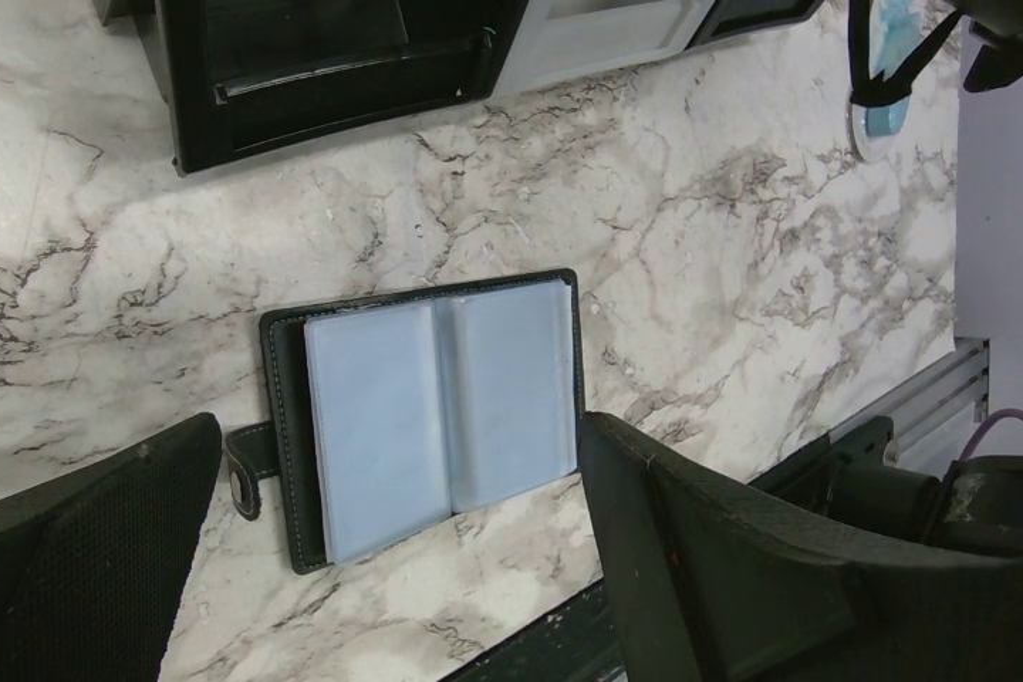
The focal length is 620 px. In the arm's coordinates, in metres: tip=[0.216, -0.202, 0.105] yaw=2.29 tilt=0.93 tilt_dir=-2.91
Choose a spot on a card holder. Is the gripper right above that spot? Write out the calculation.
Card holder: at (270, 448)
Going straight down, the gripper lands at: (275, 382)
Offset right in the image ≈ 0.000 m
Offset up in the image ≈ -0.026 m
Image right, in the arm's axes = (cos(yaw), sin(yaw)) = (cos(2.29), sin(2.29)) = (-0.659, 0.752)
Image up, in the arm's axes = (-sin(yaw), cos(yaw)) = (-0.752, -0.659)
Move = offset right × image right + offset up × image up = 0.000 × (-0.659, 0.752) + (-0.026) × (-0.752, -0.659) = (0.020, 0.017) m
Target = tip + move = (0.216, -0.202) + (0.020, 0.017) = (0.236, -0.185) m
Length of the move = √(0.020² + 0.017²) = 0.026 m
Lined up (within 0.02 m)? 0.026 ≥ 0.02, so no
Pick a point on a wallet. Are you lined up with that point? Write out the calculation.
Wallet: at (425, 377)
Going straight down, the gripper lands at: (275, 382)
Offset right in the image ≈ 0.063 m
Offset up in the image ≈ -0.003 m
Image right, in the arm's axes = (cos(yaw), sin(yaw)) = (cos(2.29), sin(2.29)) = (-0.659, 0.752)
Image up, in the arm's axes = (-sin(yaw), cos(yaw)) = (-0.752, -0.659)
Move = offset right × image right + offset up × image up = 0.063 × (-0.659, 0.752) + (-0.003) × (-0.752, -0.659) = (-0.039, 0.049) m
Target = tip + move = (0.216, -0.202) + (-0.039, 0.049) = (0.177, -0.153) m
Length of the move = √((-0.039)² + 0.049²) = 0.063 m
Lined up (within 0.02 m)? 0.063 ≥ 0.02, so no
